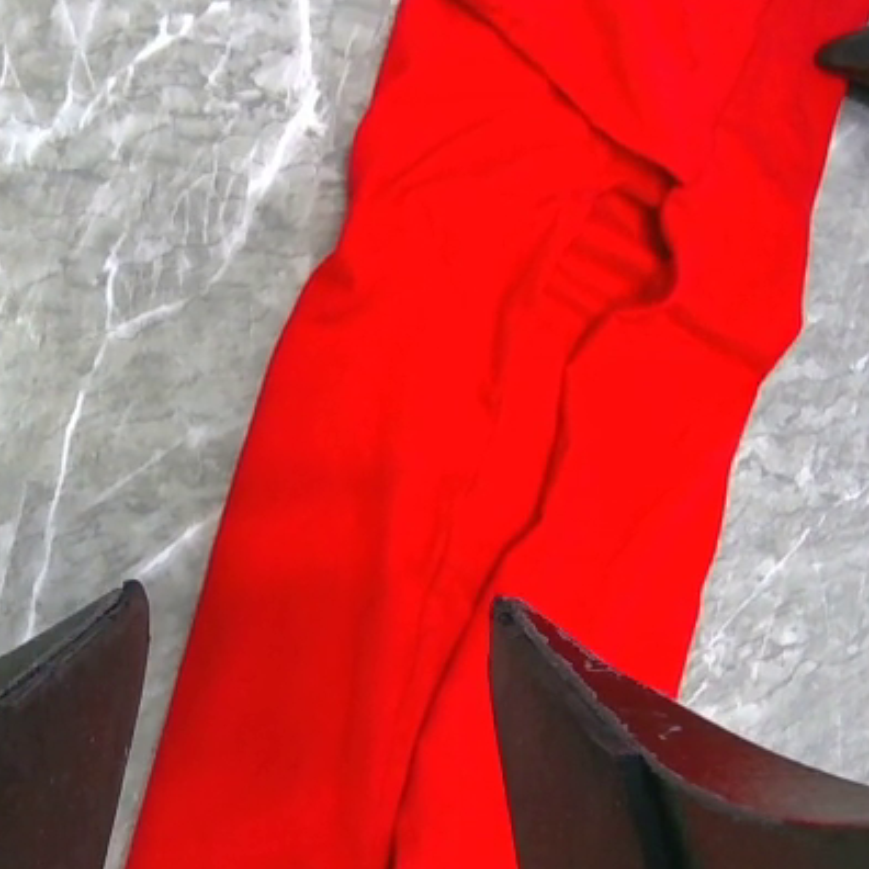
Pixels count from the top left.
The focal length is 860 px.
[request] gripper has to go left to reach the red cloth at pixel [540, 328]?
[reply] No.
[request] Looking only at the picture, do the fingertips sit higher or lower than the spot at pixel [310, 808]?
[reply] Higher.
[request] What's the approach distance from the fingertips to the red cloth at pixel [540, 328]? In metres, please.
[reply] Approximately 0.210 m.
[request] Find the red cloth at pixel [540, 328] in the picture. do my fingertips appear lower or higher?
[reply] Lower.
